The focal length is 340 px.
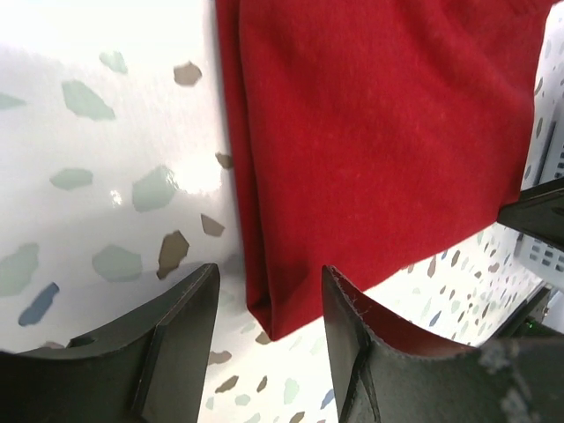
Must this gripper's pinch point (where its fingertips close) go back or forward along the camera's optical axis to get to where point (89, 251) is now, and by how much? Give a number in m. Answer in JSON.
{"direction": "back", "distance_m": 0.030}

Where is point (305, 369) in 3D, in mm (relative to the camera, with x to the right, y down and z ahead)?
(11, 98, 215)

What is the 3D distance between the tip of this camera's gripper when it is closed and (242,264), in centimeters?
1.8

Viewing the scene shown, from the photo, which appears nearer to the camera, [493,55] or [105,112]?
[105,112]

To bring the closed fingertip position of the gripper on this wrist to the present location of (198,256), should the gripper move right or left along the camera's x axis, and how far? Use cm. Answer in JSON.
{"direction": "left", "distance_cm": 2.9}

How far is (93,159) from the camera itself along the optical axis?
0.364 ft

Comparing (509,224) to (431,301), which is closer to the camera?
(509,224)

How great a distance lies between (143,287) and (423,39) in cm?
17.2

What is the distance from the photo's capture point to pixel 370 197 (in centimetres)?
17.9

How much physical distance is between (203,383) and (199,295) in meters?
0.032

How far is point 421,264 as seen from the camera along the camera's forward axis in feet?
0.884

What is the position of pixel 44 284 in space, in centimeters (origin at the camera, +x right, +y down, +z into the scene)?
(-8.1, 2.3, 11.3)

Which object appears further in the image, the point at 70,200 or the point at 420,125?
the point at 420,125

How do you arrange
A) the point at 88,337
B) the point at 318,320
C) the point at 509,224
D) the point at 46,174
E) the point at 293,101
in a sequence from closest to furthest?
the point at 88,337 → the point at 46,174 → the point at 293,101 → the point at 318,320 → the point at 509,224

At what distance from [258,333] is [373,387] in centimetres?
12.4

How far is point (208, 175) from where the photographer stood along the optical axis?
5.41 inches

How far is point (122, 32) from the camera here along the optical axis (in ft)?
0.347

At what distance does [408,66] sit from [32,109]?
0.156 metres

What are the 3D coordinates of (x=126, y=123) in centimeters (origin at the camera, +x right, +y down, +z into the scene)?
(-5.4, -3.0, 11.4)

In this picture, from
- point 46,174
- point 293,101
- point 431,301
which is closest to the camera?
point 46,174

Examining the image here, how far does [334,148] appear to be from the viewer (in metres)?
0.156

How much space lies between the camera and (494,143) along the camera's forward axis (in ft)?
0.763

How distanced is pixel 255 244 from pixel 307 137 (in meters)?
0.053

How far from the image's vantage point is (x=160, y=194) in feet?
0.419

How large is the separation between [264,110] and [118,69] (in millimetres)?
51

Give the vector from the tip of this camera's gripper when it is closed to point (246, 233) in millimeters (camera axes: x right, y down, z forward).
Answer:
(-10, -16, 5)

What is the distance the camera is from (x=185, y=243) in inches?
5.50
